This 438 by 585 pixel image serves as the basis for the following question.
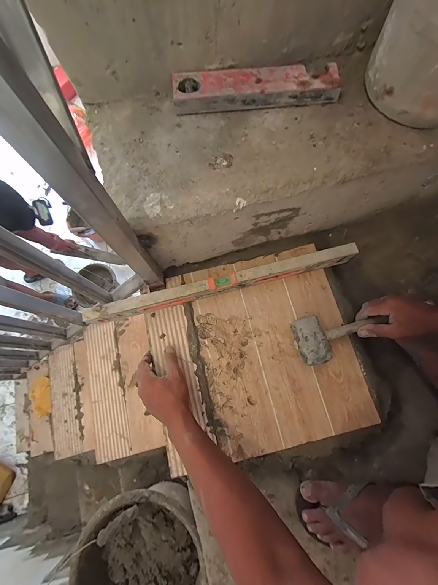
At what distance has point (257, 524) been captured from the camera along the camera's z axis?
12.37 inches

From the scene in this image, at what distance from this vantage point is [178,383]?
1.491 ft

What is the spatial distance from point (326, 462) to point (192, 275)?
484 millimetres

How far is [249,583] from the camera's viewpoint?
274mm

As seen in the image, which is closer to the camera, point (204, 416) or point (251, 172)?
point (251, 172)

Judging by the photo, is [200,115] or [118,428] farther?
[118,428]

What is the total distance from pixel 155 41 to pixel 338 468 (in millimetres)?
820

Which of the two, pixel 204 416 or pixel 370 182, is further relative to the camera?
pixel 204 416

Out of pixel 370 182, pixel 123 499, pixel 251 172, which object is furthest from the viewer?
pixel 123 499

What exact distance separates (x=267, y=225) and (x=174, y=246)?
193mm

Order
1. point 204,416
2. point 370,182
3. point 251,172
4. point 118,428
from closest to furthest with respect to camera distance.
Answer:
point 251,172 < point 370,182 < point 204,416 < point 118,428

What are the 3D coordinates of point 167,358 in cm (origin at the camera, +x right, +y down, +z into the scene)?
(-10.4, 13.4, 49.5)

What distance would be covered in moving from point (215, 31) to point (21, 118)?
374 millimetres

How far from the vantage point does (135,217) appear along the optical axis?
14.83 inches

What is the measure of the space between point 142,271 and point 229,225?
0.610ft

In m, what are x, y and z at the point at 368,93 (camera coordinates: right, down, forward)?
(0.258, -0.344, 0.424)

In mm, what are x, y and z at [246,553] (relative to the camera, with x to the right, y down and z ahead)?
(33, 307, 288)

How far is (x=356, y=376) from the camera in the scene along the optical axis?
19.94 inches

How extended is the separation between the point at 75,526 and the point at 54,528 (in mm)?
103

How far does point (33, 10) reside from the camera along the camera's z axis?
1.032 ft

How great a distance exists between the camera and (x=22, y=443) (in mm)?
1293

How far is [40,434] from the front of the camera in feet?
3.62

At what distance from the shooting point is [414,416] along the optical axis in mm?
520
